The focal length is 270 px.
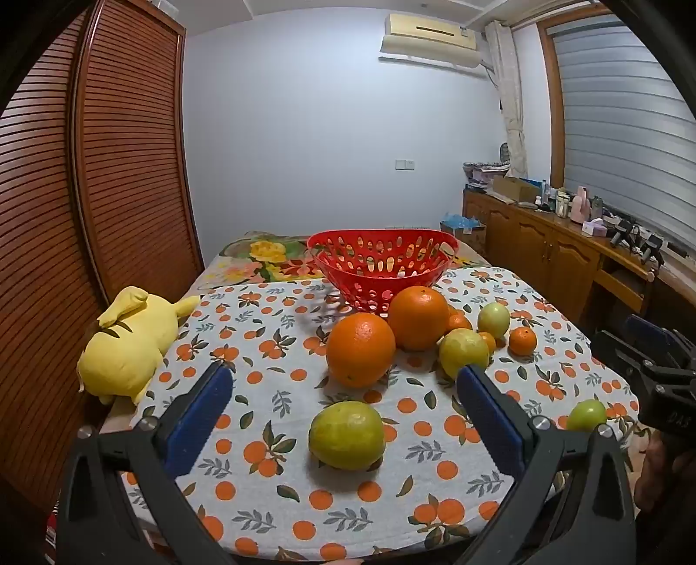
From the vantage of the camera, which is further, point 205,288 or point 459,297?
point 205,288

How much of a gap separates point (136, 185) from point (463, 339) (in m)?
1.137

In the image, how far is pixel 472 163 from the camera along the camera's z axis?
6.451 feet

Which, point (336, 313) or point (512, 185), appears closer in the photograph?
point (336, 313)

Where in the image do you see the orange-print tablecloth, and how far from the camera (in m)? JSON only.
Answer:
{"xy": [279, 461], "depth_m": 0.211}

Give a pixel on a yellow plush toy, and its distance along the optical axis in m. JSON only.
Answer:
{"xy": [126, 343], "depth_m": 0.474}

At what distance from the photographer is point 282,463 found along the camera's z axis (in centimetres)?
20.8

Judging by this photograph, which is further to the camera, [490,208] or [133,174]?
[490,208]

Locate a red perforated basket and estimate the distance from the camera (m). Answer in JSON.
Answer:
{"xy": [383, 257], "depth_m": 0.541}

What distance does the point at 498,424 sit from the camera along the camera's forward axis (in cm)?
7.0

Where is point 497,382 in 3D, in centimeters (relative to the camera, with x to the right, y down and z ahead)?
(18.7, 11.5, 27.8)

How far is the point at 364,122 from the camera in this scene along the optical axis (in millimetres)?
1906

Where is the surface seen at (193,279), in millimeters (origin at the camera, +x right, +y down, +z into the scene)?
(-801, -51, 1244)

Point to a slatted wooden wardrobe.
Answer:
[109,174]

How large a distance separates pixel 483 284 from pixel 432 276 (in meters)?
0.222

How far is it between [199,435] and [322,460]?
0.507 ft

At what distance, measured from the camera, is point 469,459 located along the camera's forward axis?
19.7cm

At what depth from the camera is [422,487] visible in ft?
0.591

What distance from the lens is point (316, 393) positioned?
0.291 meters

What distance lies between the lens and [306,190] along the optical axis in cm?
216.0

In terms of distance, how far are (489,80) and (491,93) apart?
14.4 cm

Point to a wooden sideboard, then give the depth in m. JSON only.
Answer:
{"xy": [557, 248], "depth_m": 1.177}
